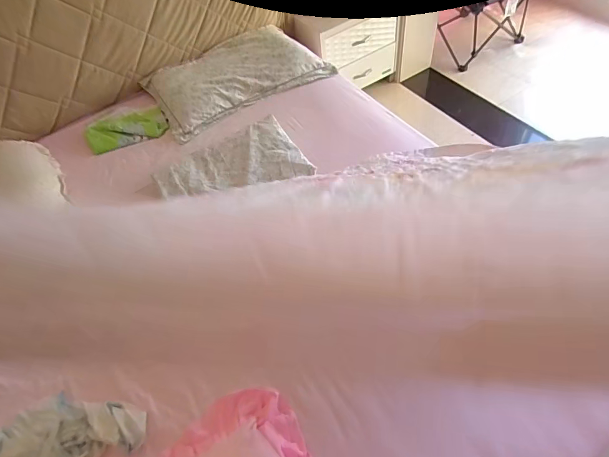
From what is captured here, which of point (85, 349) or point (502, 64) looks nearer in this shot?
point (85, 349)

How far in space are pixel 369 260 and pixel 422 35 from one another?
173.7 centimetres

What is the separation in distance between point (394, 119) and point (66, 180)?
1.25m

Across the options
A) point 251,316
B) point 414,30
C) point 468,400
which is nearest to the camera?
point 468,400

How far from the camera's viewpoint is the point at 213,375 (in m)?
0.91

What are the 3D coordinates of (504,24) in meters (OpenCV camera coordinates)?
(1.202, -1.228, 2.162)

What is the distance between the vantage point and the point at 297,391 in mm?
853

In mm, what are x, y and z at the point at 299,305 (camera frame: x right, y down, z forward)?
(-14, 197, 918)

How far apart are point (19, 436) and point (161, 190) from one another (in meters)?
0.76

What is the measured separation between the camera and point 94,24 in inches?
57.31

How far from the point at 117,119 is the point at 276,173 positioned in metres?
0.85

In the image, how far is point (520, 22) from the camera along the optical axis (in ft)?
7.21

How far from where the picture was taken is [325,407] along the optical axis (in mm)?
832

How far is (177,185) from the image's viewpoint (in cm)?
123.3

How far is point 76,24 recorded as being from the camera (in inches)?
58.67

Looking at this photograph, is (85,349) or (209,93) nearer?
(85,349)

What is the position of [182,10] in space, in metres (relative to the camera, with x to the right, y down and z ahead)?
(-0.536, -0.955, 1.580)

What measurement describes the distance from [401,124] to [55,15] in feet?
4.69

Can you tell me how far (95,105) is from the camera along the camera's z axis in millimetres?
1653

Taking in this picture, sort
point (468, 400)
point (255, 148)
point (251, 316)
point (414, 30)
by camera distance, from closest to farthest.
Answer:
point (468, 400) < point (251, 316) < point (255, 148) < point (414, 30)

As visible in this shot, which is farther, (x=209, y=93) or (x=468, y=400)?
(x=209, y=93)

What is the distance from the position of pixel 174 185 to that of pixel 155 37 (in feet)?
2.66

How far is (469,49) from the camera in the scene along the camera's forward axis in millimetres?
2270
